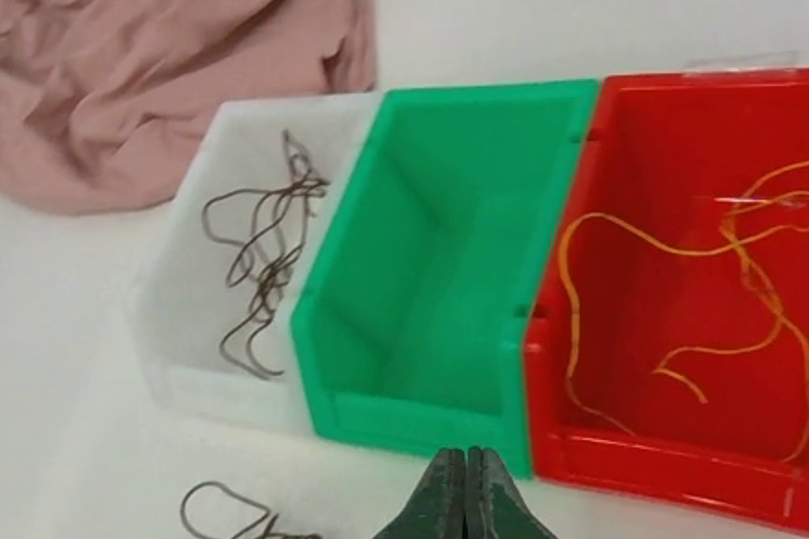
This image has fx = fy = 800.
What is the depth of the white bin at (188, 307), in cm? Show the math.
True size ≈ 18.6 cm
Edge pixels: (210, 416), (276, 99)
Size in the image = √((276 − 210)² + (416 − 99)²) = 324 px
Depth = focal length × true size / size in the image = 800 × 18.6 / 324 = 45.9 cm
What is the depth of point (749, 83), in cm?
33.0
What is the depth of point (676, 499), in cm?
31.7
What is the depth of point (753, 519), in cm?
30.5
